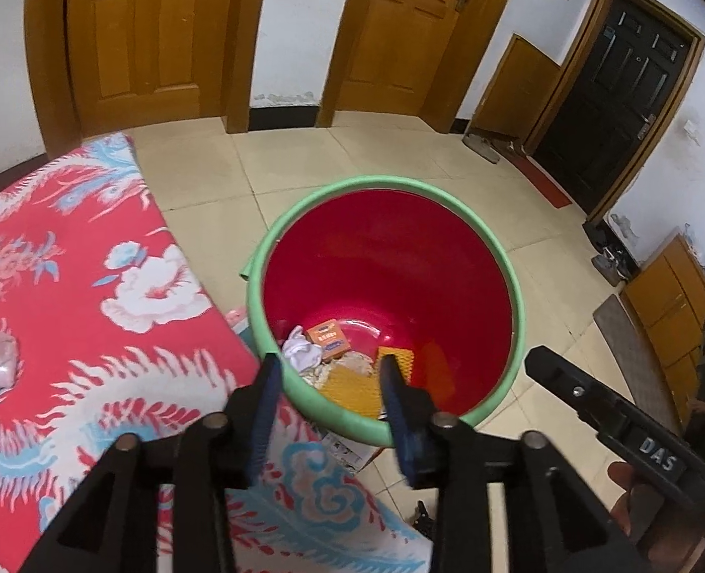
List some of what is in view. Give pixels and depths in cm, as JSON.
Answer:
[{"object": "floral-covered table", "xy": [87, 302], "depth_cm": 13.8}]

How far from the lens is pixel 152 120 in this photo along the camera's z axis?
1.13 m

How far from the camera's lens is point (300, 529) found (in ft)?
0.35

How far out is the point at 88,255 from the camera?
0.15 metres

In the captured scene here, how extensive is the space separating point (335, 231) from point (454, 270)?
0.461 ft

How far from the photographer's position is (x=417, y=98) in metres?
1.76

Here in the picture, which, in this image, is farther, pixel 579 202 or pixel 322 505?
pixel 579 202

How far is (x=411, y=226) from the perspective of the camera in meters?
0.33

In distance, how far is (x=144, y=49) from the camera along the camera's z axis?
2.703ft

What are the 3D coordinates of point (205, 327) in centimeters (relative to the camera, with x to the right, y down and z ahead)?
(-8.0, 2.2, 15.4)

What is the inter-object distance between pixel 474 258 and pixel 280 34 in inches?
49.00

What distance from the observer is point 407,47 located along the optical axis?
139.1 centimetres

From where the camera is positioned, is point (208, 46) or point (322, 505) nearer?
point (322, 505)

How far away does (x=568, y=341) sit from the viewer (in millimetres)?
1043

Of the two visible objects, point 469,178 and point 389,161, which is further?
point 469,178

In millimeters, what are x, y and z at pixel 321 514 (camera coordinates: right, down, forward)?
(-12, 105, 114)

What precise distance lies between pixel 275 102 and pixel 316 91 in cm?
20.6

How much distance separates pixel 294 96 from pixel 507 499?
5.019ft
